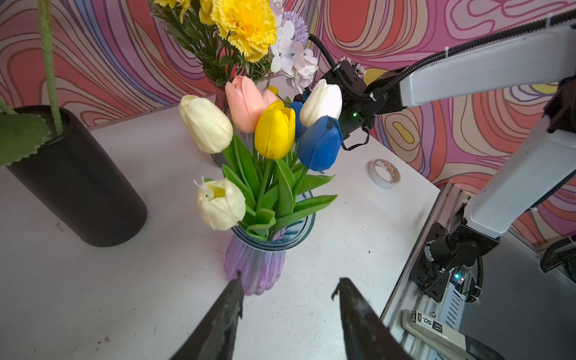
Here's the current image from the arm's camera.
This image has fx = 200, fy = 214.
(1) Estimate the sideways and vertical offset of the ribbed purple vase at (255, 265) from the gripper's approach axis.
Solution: Left: 1.8 inches, then down: 5.4 inches
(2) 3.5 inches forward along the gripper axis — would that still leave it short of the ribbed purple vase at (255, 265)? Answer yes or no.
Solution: Yes
